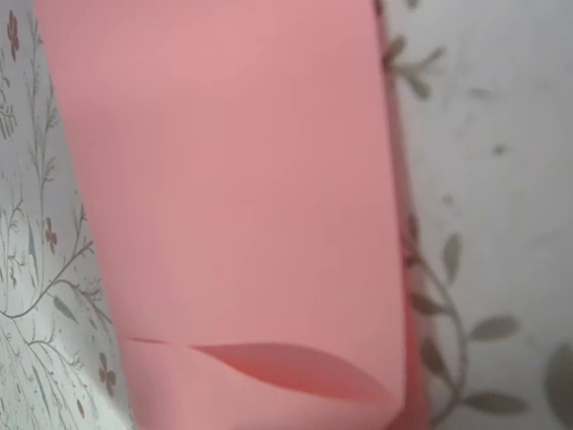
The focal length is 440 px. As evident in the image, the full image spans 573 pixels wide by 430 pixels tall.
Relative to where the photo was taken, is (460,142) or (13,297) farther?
(13,297)

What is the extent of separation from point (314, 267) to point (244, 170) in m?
0.021

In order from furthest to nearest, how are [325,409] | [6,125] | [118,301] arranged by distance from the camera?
[6,125]
[118,301]
[325,409]

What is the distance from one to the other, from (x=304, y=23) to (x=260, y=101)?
1.3 cm

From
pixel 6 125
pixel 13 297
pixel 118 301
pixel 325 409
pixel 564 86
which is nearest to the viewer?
pixel 564 86

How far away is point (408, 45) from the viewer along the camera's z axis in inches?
2.31

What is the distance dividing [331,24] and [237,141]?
0.024 meters

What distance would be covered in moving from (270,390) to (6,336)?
26.1 cm

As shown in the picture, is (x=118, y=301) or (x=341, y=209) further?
(x=118, y=301)

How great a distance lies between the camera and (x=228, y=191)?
0.083 metres

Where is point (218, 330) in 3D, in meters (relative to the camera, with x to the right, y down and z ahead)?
(-0.015, 0.023, 0.091)

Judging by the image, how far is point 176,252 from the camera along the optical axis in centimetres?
9.8

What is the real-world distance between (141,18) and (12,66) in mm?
124

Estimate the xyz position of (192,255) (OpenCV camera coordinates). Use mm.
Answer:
(-21, 8, 94)

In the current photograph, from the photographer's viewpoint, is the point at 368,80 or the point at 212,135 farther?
the point at 212,135

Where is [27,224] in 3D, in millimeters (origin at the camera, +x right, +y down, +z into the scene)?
(-123, 4, 195)

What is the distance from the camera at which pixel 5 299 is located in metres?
0.255

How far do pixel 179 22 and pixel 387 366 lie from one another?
69mm

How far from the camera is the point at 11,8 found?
0.172 m

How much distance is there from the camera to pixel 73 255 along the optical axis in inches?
6.10

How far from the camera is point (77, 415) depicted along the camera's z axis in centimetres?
17.6

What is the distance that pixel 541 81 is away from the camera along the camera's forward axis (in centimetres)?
5.0

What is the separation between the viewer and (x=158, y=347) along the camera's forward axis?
111 mm
